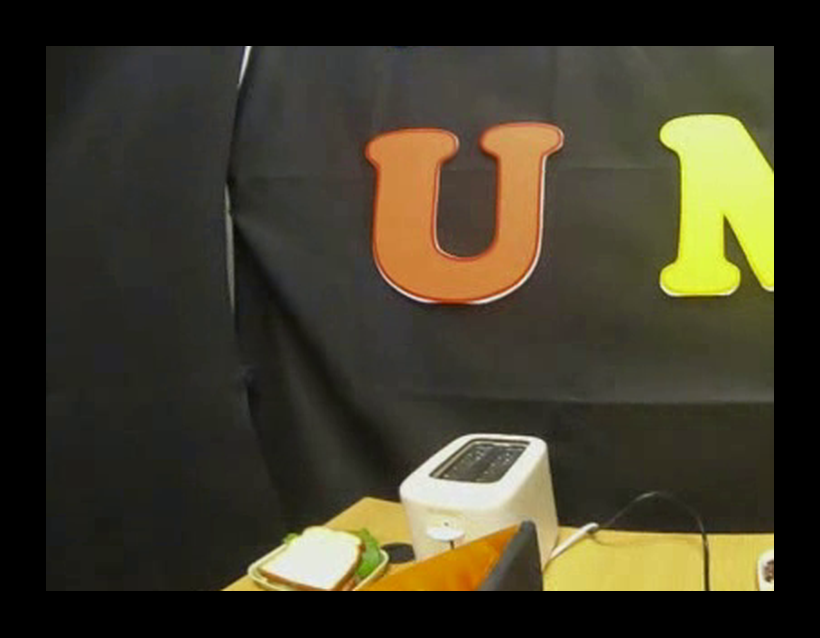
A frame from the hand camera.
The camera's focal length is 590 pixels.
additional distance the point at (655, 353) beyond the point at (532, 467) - 118 mm
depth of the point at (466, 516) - 528 mm
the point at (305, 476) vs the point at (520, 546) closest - the point at (520, 546)
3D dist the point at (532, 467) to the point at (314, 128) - 680 mm
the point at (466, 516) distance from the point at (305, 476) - 511 mm
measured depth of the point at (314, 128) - 918 mm
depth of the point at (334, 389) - 934 mm
